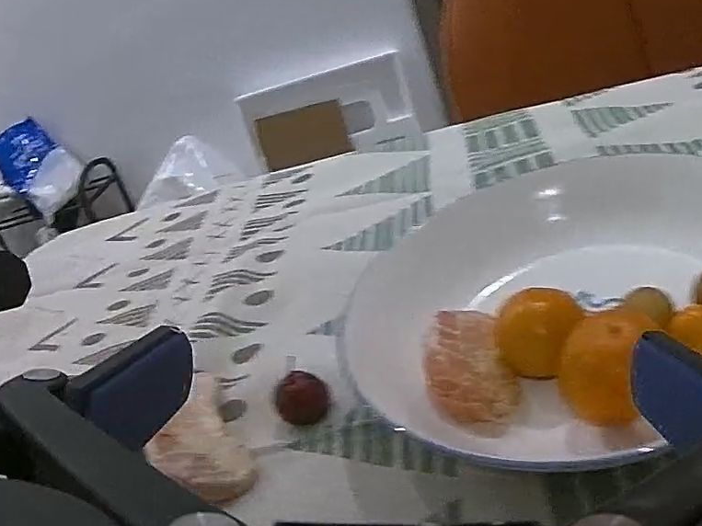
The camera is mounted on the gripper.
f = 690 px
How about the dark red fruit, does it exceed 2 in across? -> no
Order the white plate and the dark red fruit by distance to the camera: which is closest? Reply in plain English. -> The dark red fruit is in front.
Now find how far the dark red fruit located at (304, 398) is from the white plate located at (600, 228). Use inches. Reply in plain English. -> Around 6.6 in.
